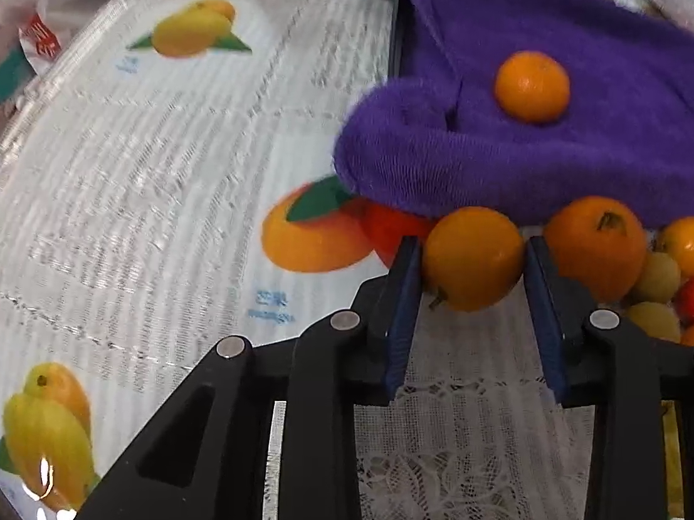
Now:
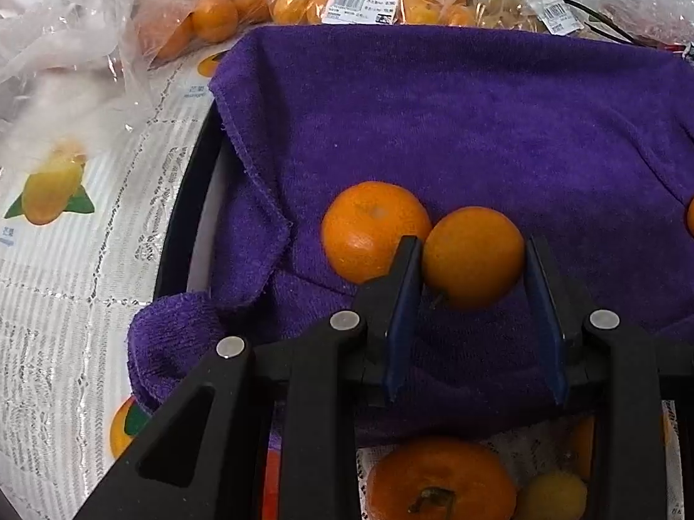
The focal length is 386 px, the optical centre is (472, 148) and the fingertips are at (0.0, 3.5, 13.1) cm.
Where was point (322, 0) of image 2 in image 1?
out of view
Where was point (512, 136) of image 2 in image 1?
[597, 66]
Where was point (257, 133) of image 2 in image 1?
[432, 14]
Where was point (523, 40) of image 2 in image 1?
[605, 5]
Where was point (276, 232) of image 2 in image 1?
[454, 77]
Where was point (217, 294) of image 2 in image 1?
[434, 93]
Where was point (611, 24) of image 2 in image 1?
[663, 12]
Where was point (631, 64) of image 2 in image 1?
[676, 42]
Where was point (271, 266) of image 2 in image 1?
[456, 95]
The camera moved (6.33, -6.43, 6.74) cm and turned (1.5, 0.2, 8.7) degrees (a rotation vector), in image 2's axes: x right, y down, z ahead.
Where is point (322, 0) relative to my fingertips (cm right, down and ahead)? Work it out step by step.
In image 1: out of view, so can't triangulate
Estimated depth ≈ 26.9 cm
Right of the camera ≈ -11.7 cm
Down from the camera ≈ -11.6 cm
Offset = (right, down, depth) - fingertips = (-11.7, -11.6, 26.9) - (0.0, 3.5, 13.1) = (-11.7, -15.1, 13.8) cm
Would closing now pinch that exact spot? no
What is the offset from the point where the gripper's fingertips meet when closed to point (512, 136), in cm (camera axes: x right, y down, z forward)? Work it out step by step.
In image 1: (597, 66)
Lens distortion: too large to triangulate
Estimated depth ≈ 22.0 cm
Right of the camera = (x - centre x) · depth / focal length = (512 - 472) · 22.0 / 386 = 2.3 cm
Down from the camera = (y - centre y) · depth / focal length = (136 - 148) · 22.0 / 386 = -0.7 cm
Offset = (right, down, depth) - fingertips = (2.3, -0.7, 22.0) - (0.0, 3.5, 13.1) = (2.3, -4.2, 8.9) cm
Would closing now pinch that exact spot? no
